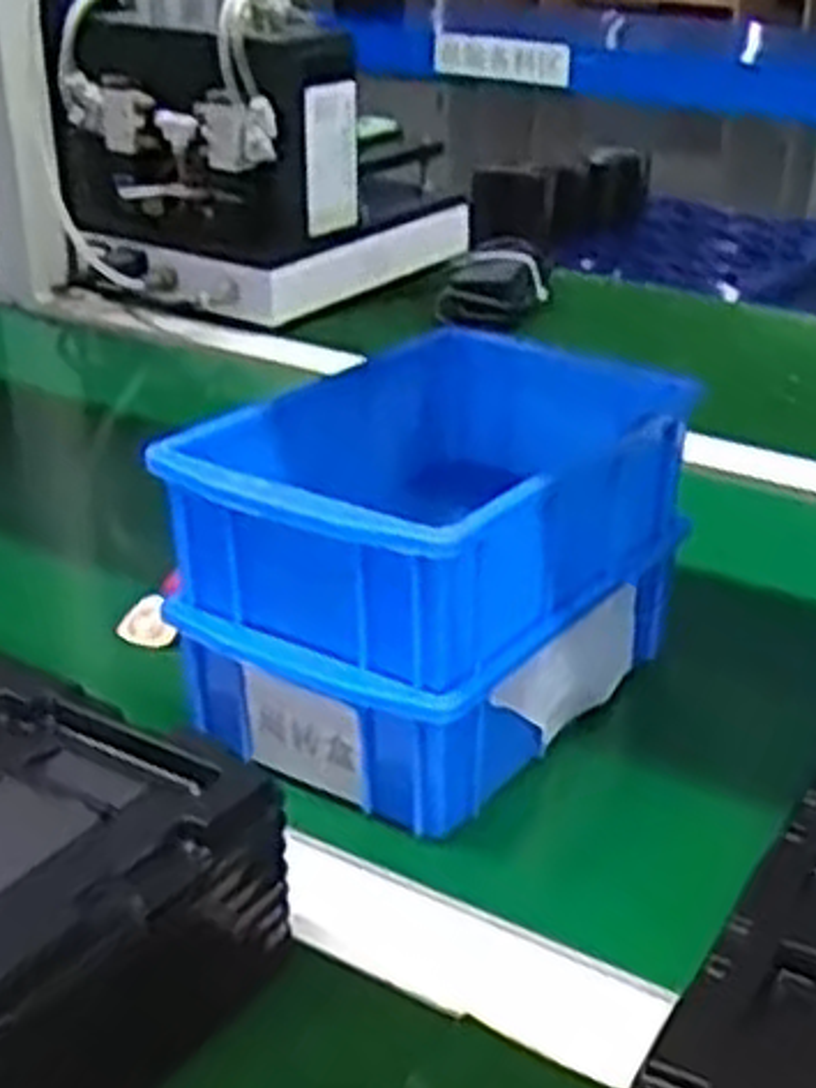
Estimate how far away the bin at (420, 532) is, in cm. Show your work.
Opposite edges: (177, 594), (700, 389)
Actual span ≈ 22.0 cm
Span in the image = √((700 - 177)² + (594 - 389)²) = 562 px
Focal length ≈ 1430 px
Distance from the camera = focal length · actual span / span in the image = 1430 · 22.0 / 562 = 56.0 cm
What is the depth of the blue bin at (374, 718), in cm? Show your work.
Opposite edges: (185, 695), (668, 623)
Actual span ≈ 19.8 cm
Span in the image = √((668 - 185)² + (695 - 623)²) = 488 px
Distance from the camera = focal length · actual span / span in the image = 1430 · 19.8 / 488 = 58.0 cm
